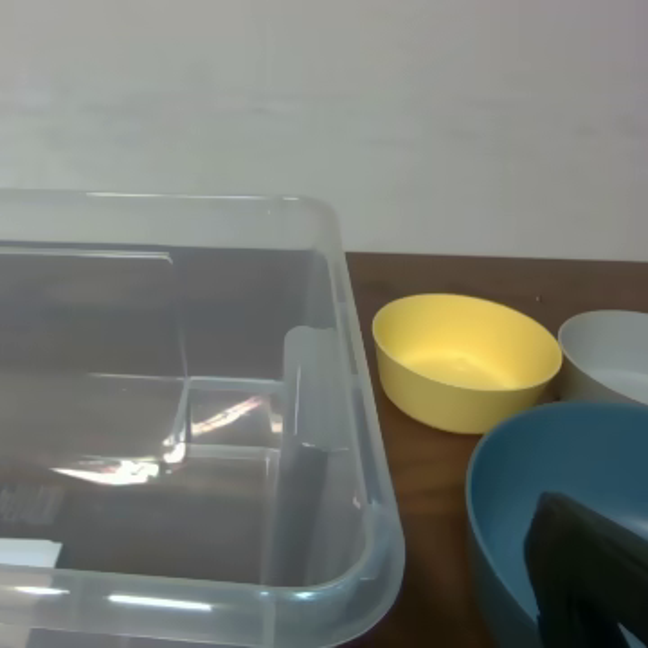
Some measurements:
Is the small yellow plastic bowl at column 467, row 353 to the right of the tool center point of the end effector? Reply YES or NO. YES.
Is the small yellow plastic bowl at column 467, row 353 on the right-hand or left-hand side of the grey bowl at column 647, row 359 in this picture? left
